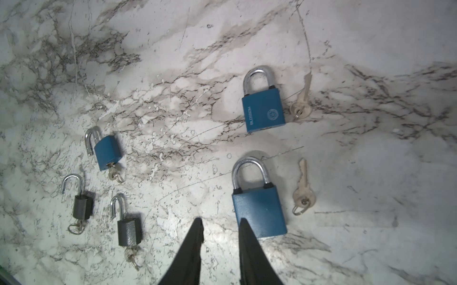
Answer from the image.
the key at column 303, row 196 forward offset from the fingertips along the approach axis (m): 0.05
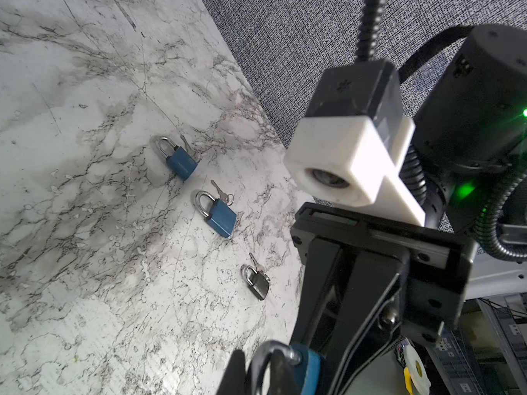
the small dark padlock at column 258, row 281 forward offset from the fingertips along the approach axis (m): 0.25
